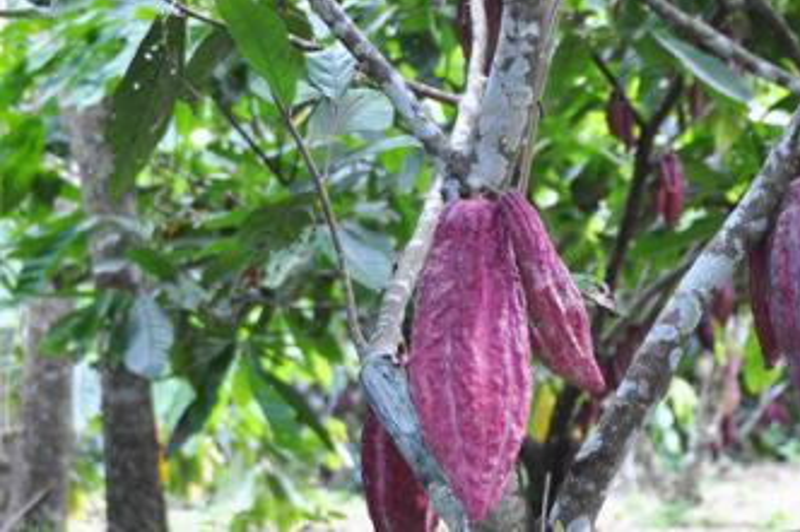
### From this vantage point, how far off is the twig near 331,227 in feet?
~5.5 ft

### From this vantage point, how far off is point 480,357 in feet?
~4.4 ft

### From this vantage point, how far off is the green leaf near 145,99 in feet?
~6.1 ft

